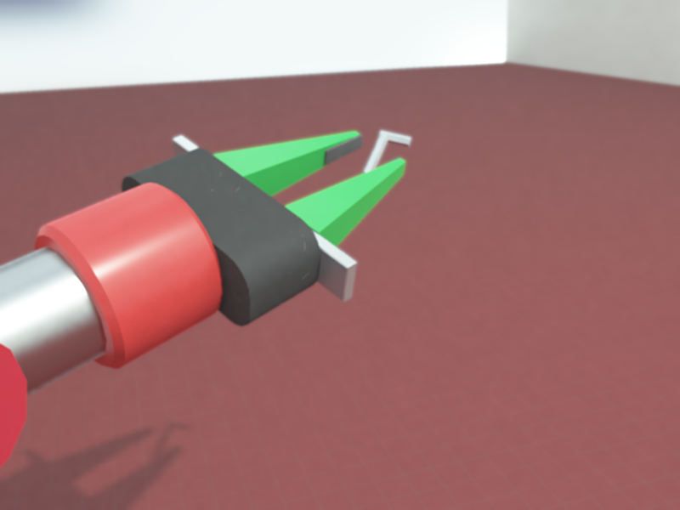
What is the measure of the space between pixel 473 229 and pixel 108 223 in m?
1.098

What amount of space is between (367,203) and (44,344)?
16.5 centimetres

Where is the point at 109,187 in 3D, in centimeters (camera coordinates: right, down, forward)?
(-55.3, -16.2, 170.9)

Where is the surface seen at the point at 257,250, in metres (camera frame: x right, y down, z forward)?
(-0.034, -0.002, 0.292)

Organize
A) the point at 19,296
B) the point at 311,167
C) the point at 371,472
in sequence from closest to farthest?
1. the point at 19,296
2. the point at 311,167
3. the point at 371,472

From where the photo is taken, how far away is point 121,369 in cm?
85.5

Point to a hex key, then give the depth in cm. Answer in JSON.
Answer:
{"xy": [381, 145], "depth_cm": 39.1}

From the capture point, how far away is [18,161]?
203.4cm

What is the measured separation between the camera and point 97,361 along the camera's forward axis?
296 mm

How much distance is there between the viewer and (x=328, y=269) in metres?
0.311

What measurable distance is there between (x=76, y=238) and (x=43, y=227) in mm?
23

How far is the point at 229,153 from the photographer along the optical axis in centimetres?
35.8

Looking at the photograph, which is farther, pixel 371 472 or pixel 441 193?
pixel 441 193

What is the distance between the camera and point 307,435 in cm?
71.4

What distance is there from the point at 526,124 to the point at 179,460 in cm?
194.2

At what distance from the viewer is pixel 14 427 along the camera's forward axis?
249 millimetres

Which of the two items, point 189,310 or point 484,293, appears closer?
point 189,310

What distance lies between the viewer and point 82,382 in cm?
82.7
